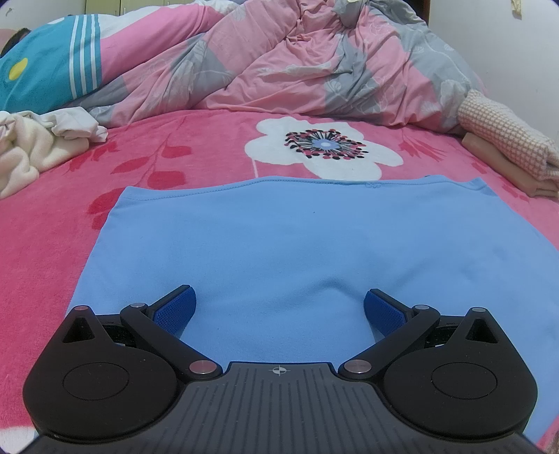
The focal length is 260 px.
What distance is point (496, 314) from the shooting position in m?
0.128

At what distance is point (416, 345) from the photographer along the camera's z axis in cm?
7.4

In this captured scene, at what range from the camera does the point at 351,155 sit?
1.157 feet

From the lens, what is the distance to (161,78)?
1.457 feet

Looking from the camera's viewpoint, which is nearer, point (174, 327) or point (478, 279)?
point (174, 327)

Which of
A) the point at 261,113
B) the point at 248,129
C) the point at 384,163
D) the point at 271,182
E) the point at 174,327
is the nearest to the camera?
the point at 174,327

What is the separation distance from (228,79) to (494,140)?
0.612 m

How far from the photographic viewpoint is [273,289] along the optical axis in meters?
0.147

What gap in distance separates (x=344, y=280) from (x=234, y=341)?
7.5cm

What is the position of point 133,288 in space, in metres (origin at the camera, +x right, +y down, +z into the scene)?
(-0.090, 0.036, 0.138)

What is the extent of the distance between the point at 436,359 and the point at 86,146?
51.6 centimetres

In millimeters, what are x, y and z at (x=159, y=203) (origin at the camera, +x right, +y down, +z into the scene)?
(-107, -23, 210)

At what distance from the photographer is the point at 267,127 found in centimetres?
42.3

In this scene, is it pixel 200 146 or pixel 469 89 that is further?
pixel 469 89

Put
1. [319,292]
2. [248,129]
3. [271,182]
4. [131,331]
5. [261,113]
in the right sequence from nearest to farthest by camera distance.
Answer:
[131,331], [319,292], [271,182], [248,129], [261,113]

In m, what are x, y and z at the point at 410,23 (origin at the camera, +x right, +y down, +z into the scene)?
(0.411, -0.656, 0.560)

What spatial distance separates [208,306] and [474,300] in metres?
0.173

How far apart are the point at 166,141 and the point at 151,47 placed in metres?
0.312

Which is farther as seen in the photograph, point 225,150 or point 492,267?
point 225,150

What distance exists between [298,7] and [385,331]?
0.783 meters

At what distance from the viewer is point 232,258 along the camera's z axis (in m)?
0.164

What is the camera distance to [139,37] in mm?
406

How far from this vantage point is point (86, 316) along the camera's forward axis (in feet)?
0.245
